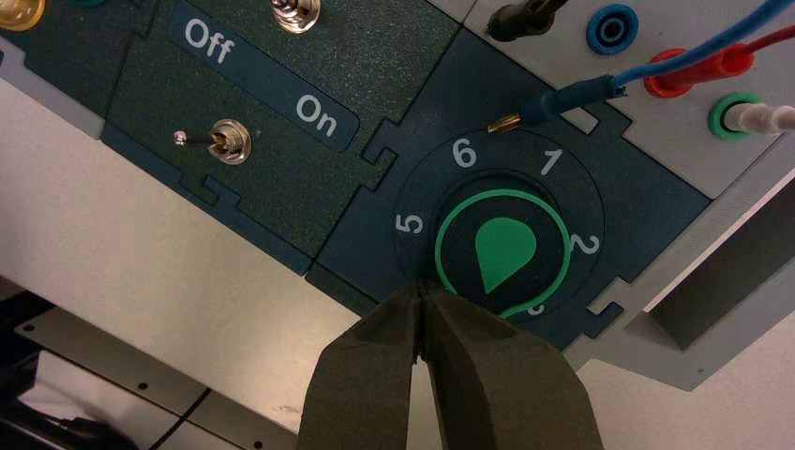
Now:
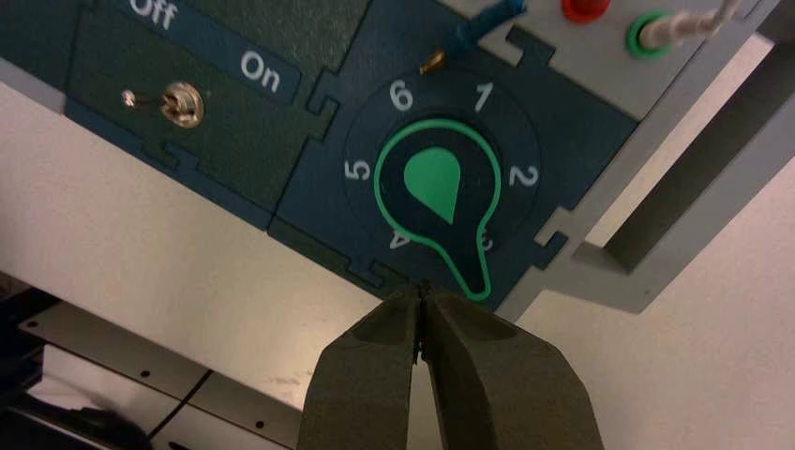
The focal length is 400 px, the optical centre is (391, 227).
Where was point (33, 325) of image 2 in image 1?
[29, 329]
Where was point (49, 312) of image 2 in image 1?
[46, 317]
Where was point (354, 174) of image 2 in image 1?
[405, 227]
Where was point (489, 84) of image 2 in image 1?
[559, 151]
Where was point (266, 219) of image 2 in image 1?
[305, 265]
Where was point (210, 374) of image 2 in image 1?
[209, 392]
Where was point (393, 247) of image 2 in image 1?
hidden
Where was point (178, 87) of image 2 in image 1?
[227, 124]
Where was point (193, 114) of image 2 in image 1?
[240, 153]
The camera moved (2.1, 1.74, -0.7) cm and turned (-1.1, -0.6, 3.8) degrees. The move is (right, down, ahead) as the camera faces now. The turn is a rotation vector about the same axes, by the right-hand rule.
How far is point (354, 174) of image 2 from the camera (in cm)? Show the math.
Match in image 1: (405, 227)
Lens distortion: small
Without the rotation = (405, 227) rotated by (1.1, 0.6, -3.8) degrees = (409, 218)
Shift in x = 409 - 354 = 55 px
Pixels from centre = 409 - 391 = 18 px
Depth = (focal length · move right - pixels from centre · move ahead) / shift = (400 · 2.1 - 18 · (-0.7)) / 55 = (840 - (-12.6)) / 55 = 852.6 / 55 = 15.5 cm
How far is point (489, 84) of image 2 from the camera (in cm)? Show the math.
Match in image 1: (559, 151)
Lens distortion: small
Without the rotation = (559, 151) rotated by (1.1, 0.6, -3.8) degrees = (559, 131)
Shift in x = 559 - 489 = 70 px
Pixels from centre = 559 - 391 = 168 px
Depth = (focal length · move right - pixels from centre · move ahead) / shift = (400 · 2.1 - 168 · (-0.7)) / 70 = (840 - (-117.6)) / 70 = 957.6 / 70 = 13.7 cm
